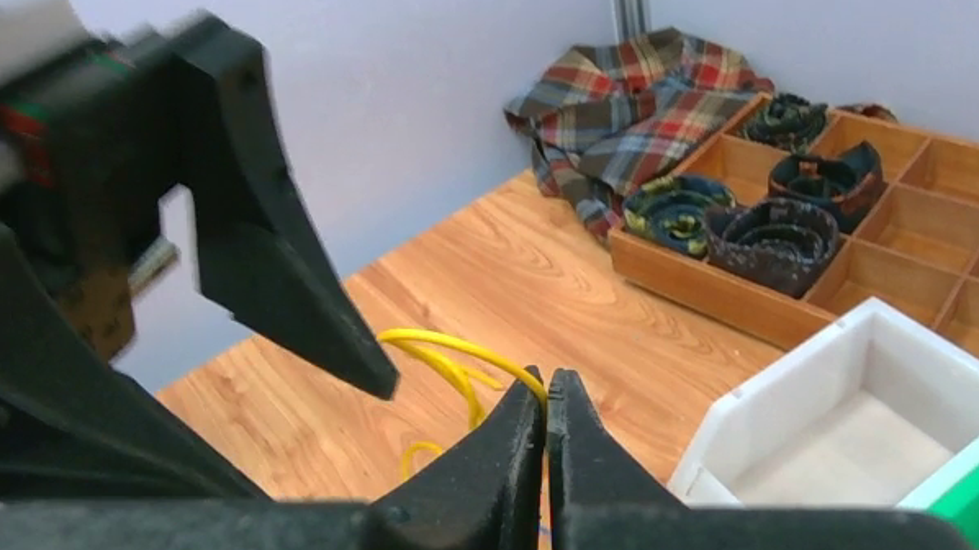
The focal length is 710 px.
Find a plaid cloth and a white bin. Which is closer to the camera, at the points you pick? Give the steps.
Plaid cloth: pixel (627, 102), depth ≈ 73.1 cm
White bin: pixel (863, 423), depth ≈ 48.5 cm
Compare the depths: 48.5 < 73.1
Closer to the camera: white bin
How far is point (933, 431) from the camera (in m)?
0.461
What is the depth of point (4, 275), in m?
0.136
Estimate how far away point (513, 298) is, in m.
0.645
